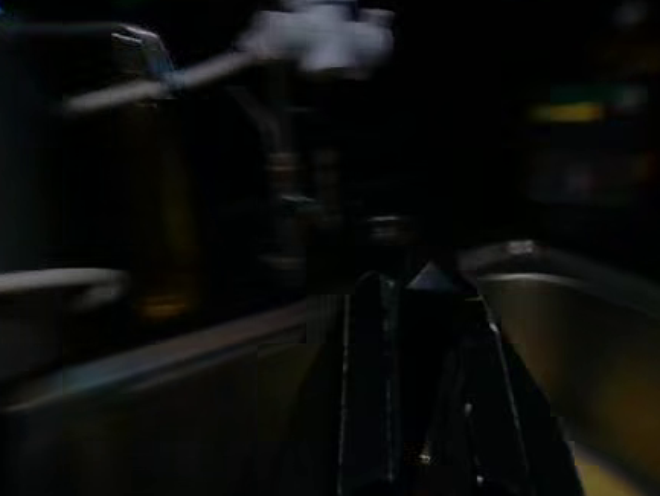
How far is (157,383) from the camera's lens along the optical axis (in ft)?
1.53

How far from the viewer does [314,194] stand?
0.55m

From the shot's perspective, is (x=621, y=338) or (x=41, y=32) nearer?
(x=41, y=32)

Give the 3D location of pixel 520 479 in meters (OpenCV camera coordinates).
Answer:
(0.021, 0.025, 0.067)

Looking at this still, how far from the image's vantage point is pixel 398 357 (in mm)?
84

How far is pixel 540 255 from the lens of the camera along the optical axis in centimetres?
65.6

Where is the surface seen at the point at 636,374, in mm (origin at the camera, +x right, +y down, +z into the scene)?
(281, 116, 557)

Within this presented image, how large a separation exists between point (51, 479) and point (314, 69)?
30.3 cm

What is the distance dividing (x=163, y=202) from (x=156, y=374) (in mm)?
131

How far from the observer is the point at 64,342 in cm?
46.3

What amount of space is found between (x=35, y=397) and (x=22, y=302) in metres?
0.07

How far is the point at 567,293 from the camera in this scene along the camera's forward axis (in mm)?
604

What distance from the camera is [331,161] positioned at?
532 millimetres

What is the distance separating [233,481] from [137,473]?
0.08 metres

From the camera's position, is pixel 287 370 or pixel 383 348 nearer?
pixel 383 348

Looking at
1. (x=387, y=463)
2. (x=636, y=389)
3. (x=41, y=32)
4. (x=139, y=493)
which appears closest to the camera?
(x=387, y=463)

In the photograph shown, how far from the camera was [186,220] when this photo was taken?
0.51 meters

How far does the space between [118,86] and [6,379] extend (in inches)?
8.49

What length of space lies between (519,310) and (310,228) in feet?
0.75

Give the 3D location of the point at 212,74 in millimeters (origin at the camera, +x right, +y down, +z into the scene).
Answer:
(-77, -114, 403)

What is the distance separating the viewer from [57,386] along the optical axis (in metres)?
0.45

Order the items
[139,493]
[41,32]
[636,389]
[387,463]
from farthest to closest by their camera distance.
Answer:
[636,389] > [139,493] > [41,32] > [387,463]

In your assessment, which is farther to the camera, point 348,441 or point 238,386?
point 238,386
